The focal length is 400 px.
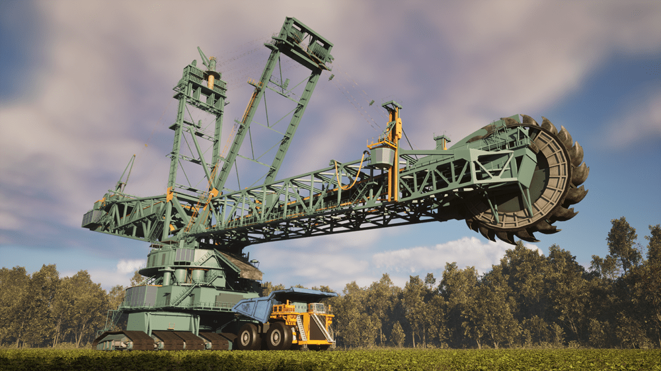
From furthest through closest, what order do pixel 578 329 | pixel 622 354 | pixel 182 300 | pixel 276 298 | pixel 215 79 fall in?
pixel 578 329 > pixel 215 79 > pixel 182 300 > pixel 276 298 > pixel 622 354

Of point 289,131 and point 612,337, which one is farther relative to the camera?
point 612,337

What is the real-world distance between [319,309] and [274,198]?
11.1 m

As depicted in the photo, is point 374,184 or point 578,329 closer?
point 374,184

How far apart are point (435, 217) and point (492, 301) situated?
160 feet

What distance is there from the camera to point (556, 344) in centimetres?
7006

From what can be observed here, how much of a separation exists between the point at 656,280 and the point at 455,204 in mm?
40076

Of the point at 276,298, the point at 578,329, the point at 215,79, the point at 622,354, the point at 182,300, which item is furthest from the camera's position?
the point at 578,329

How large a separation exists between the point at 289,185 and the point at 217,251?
1370 cm

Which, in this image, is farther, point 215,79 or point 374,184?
point 215,79

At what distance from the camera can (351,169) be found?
3294cm

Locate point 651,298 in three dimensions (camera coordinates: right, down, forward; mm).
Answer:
(42681, 14989, 53031)

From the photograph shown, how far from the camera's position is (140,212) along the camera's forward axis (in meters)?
49.5

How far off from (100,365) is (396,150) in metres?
22.3

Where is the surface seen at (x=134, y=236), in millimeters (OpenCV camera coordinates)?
(-25451, 6652, 51781)

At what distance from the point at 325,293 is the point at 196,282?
16069 millimetres

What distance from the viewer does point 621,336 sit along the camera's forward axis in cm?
5609

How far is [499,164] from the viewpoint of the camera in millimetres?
26531

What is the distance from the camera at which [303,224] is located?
123 ft

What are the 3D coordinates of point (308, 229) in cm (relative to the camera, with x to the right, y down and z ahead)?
(-215, 426, 3866)

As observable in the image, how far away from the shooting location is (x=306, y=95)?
4434 centimetres

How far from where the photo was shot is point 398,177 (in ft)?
95.8

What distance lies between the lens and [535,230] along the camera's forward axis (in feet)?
85.3
